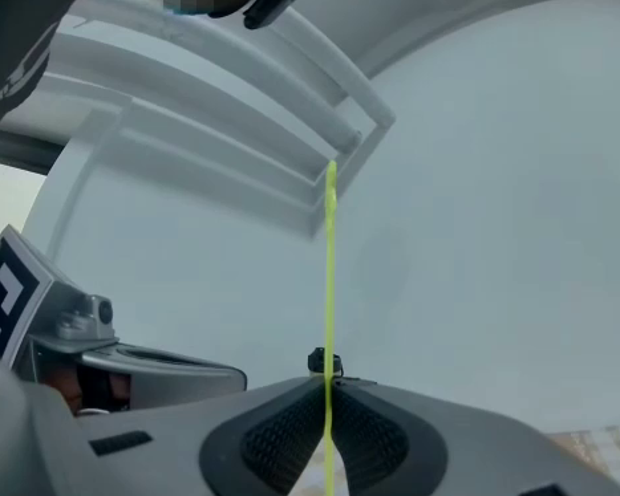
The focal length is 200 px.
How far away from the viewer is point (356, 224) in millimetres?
807

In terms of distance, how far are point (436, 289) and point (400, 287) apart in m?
0.115

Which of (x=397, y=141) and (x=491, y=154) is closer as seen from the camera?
(x=491, y=154)

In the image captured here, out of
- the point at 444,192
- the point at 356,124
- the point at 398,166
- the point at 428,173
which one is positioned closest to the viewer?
the point at 444,192

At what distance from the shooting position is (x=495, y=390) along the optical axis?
0.277m

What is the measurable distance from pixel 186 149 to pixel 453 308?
1.089 meters

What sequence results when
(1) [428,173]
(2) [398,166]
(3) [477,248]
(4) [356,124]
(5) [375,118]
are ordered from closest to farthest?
(3) [477,248]
(1) [428,173]
(2) [398,166]
(5) [375,118]
(4) [356,124]

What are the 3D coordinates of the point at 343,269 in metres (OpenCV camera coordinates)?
(0.133, 0.087, 0.793)

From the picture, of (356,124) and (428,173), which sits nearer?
(428,173)

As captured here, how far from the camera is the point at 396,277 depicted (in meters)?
0.598

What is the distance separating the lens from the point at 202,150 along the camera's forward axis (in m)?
0.783

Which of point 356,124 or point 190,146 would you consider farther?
point 356,124

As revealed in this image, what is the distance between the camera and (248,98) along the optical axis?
83.4cm

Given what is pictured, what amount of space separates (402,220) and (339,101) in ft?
3.785

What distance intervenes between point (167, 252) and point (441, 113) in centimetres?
110.2

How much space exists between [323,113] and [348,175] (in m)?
0.308

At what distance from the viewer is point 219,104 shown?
2.649 feet

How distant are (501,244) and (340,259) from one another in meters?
0.569

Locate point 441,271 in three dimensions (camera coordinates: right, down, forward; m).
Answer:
(0.368, 0.057, 0.491)

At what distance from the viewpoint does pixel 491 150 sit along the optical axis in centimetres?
45.0

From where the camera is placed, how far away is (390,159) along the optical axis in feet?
2.501

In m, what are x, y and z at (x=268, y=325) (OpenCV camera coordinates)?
(-0.165, 0.299, 0.737)

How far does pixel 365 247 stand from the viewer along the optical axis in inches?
29.01
